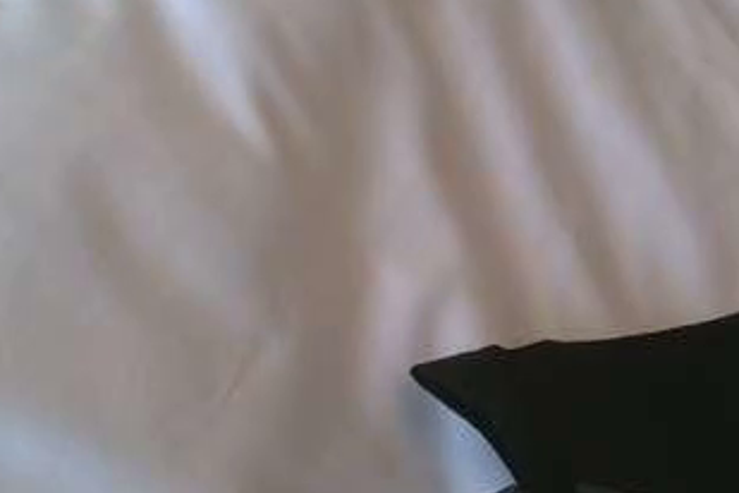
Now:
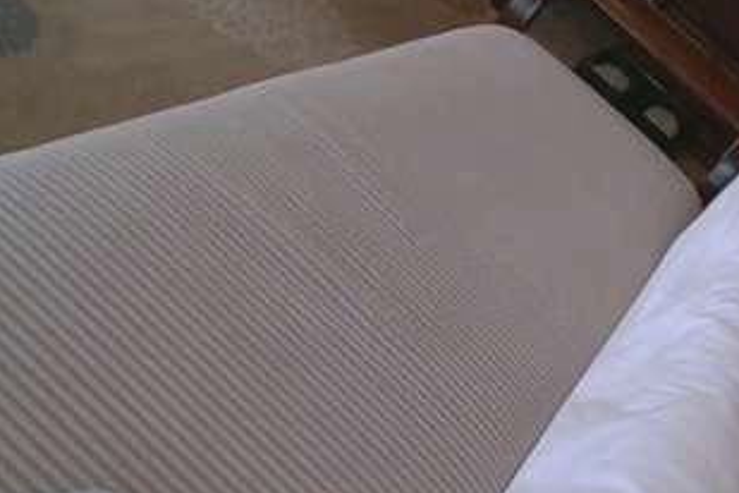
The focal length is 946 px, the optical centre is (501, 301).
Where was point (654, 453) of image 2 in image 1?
out of view
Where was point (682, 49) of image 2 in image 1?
out of view
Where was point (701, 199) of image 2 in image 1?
out of view
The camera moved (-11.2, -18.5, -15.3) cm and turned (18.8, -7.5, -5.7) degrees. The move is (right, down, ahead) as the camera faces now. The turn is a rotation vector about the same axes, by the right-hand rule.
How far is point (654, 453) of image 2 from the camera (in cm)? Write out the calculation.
Same point in image 1: out of view, so can't triangulate
Estimated depth ≈ 63.4 cm
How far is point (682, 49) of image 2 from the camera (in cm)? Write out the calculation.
Same point in image 1: out of view, so can't triangulate
Estimated depth ≈ 149.6 cm
